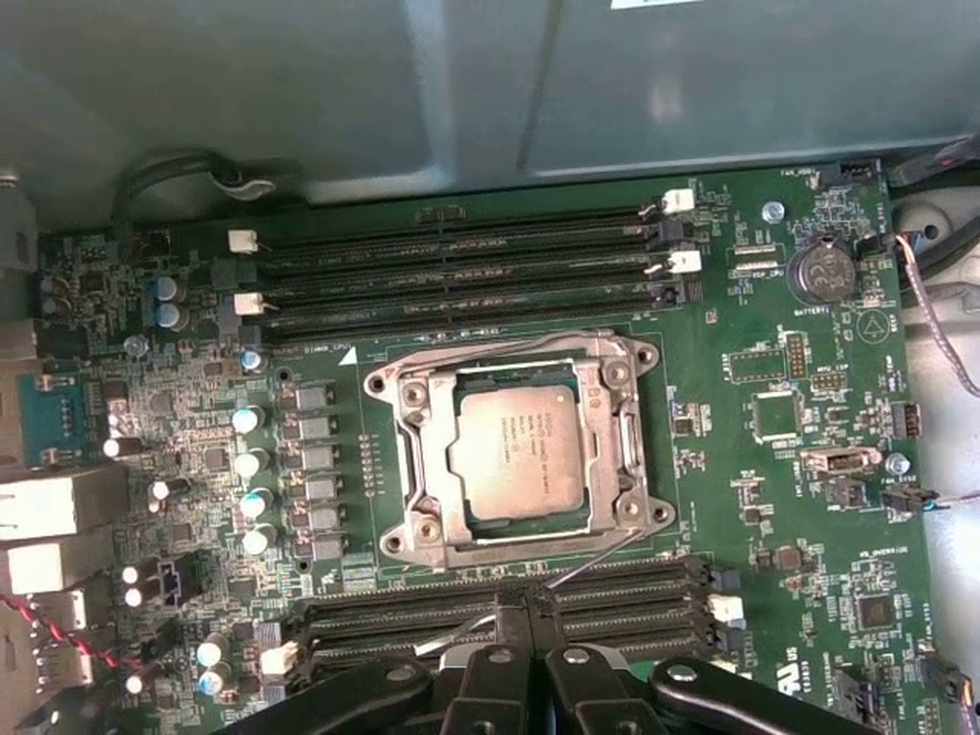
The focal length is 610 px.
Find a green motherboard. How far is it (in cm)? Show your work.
Location: (740, 299)
Edge pixels: (134, 508), (914, 446)
Span in the image = √((914 - 134)² + (508 - 446)²) = 782 px
Actual span ≈ 27.8 cm
Distance = focal length × actual span / span in the image = 610 × 27.8 / 782 = 21.7 cm
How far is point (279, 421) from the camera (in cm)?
21.0
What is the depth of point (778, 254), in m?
0.217
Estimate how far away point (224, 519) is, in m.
0.209
